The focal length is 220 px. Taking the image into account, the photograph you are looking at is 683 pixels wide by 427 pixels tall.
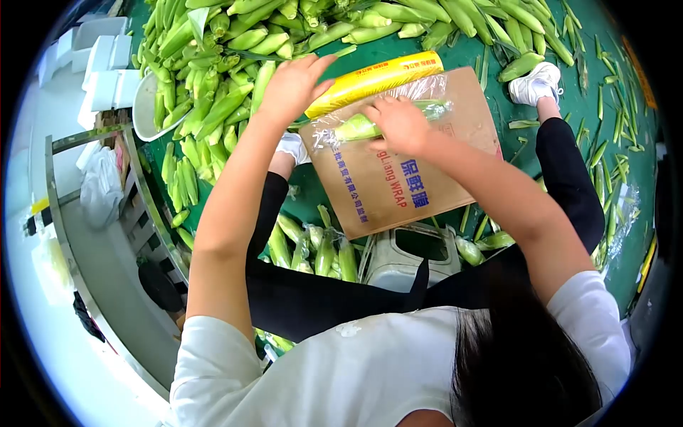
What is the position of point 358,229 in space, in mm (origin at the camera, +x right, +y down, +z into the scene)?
(50, 48, 533)

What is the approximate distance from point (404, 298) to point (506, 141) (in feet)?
1.972

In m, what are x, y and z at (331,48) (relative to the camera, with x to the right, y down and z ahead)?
(-0.022, -0.521, 0.563)

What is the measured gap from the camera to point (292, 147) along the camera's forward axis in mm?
603

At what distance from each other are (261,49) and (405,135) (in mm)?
484

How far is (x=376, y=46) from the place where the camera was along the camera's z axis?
535mm

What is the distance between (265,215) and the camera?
50.6cm

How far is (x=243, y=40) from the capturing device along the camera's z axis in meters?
0.412

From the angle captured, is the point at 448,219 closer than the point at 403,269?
No

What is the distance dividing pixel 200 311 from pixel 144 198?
1062 millimetres

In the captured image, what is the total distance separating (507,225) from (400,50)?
0.608 metres

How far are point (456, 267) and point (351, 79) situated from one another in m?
0.561

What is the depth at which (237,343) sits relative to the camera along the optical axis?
17.6cm

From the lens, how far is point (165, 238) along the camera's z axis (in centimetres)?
86.9

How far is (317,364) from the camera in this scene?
6.87 inches

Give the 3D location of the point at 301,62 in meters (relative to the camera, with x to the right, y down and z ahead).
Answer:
(-0.057, -0.232, 0.284)

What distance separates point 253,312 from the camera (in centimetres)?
35.1

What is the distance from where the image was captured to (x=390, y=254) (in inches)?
19.85

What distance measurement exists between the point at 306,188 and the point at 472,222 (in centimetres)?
58.4
